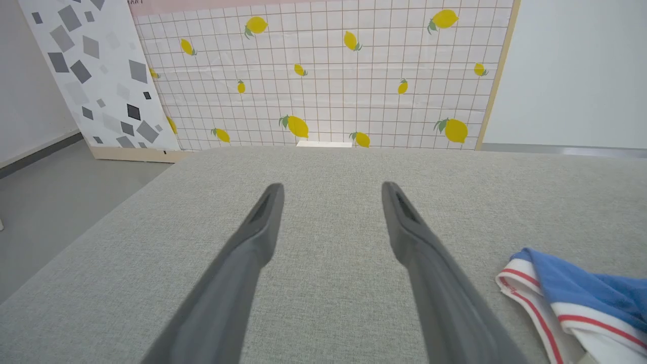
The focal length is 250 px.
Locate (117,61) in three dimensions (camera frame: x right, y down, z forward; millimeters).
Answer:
(-823, -453, 964)

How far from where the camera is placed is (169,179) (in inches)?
16.07

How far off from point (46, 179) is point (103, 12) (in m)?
0.92

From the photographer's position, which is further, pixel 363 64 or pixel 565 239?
pixel 363 64

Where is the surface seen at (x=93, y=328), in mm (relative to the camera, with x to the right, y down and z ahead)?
(-191, 131, 195)

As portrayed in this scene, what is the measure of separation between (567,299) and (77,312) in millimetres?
401

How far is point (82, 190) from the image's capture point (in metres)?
1.08

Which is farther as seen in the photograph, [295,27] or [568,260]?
[295,27]

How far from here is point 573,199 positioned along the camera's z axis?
0.29m

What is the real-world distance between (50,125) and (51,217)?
80.3cm

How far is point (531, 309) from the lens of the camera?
175 millimetres

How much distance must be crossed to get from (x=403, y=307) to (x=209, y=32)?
3.292 feet

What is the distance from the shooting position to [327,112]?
0.94 m

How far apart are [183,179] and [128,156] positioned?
46.02 inches

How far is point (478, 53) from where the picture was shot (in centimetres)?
75.5

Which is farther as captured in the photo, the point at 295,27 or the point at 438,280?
the point at 295,27

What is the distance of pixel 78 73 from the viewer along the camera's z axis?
3.354 ft

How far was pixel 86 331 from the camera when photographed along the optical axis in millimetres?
194

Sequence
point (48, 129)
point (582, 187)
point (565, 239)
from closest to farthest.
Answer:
point (565, 239) → point (582, 187) → point (48, 129)

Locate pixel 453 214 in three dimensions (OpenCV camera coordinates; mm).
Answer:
(151, 46, 278)

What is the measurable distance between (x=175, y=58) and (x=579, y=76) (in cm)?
153.7

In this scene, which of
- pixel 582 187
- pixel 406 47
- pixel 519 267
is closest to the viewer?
pixel 519 267

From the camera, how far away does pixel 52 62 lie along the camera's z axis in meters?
1.01
